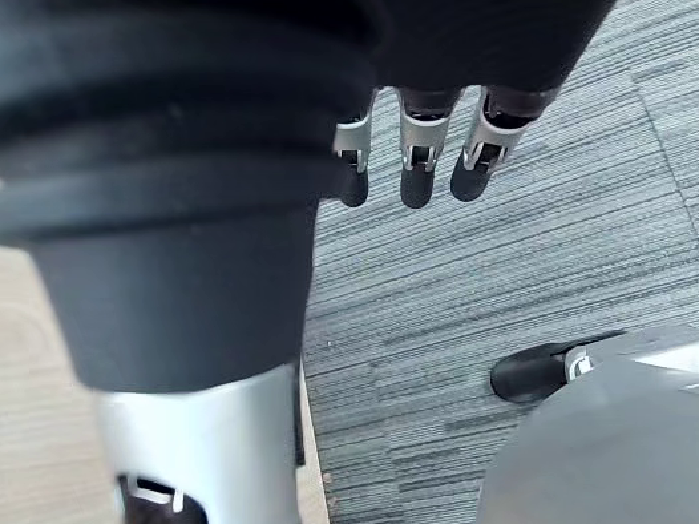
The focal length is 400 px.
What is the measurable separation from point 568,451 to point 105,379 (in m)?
0.14

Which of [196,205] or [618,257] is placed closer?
[196,205]

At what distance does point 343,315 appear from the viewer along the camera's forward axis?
64.8 centimetres

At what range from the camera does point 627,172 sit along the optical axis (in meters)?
0.54

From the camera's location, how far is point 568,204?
22.06 inches

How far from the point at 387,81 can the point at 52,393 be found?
307mm

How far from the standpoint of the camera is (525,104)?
10.7 cm

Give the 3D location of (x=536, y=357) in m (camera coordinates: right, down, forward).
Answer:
(0.247, 0.126, 0.513)

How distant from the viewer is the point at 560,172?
0.57 meters

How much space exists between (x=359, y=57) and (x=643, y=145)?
0.64 m

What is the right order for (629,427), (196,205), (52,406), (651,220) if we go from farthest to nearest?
(651,220) → (52,406) → (629,427) → (196,205)

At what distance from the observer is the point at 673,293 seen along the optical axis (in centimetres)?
49.0

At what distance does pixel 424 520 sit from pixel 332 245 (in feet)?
1.45

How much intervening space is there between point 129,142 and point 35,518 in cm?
30.1

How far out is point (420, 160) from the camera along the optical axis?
17.0 cm

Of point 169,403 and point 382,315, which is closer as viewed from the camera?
point 169,403

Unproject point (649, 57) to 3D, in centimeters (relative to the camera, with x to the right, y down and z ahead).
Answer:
(42.0, -28.5, 56.5)

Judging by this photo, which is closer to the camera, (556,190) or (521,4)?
(521,4)

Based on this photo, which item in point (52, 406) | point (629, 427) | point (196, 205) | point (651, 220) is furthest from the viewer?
point (651, 220)

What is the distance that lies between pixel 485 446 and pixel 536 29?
0.57 meters

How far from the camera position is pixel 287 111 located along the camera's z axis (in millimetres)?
53

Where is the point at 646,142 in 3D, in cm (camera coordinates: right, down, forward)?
(40.2, -16.1, 54.1)

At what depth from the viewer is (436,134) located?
0.504ft
